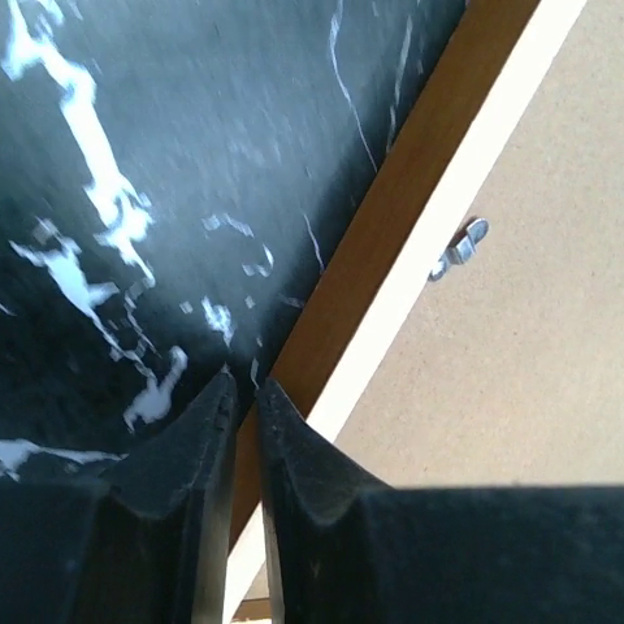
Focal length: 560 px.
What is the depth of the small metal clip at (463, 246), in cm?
16.6
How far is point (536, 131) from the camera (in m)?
0.165
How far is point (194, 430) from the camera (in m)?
0.102
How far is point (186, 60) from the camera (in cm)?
10.9
